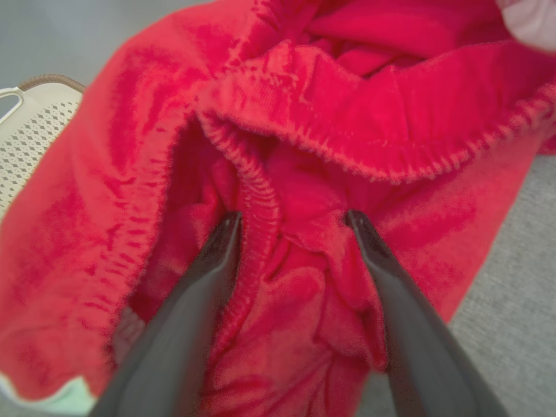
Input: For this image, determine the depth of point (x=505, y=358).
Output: 7 centimetres.
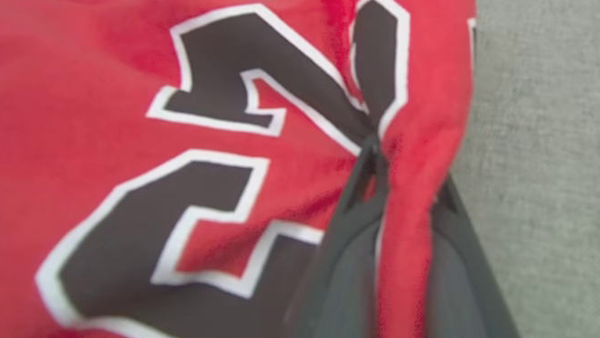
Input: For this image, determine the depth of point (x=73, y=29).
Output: 16 centimetres.
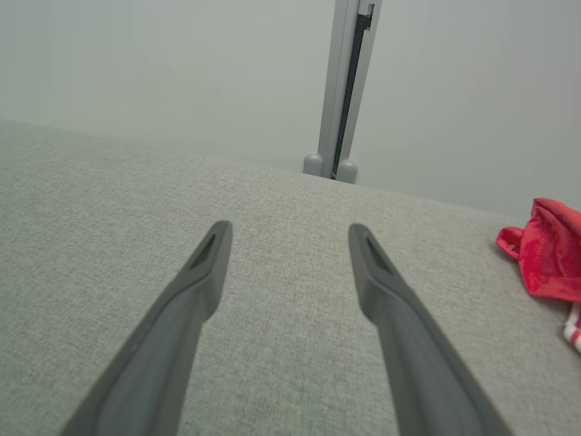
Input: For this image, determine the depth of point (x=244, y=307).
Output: 18 centimetres.
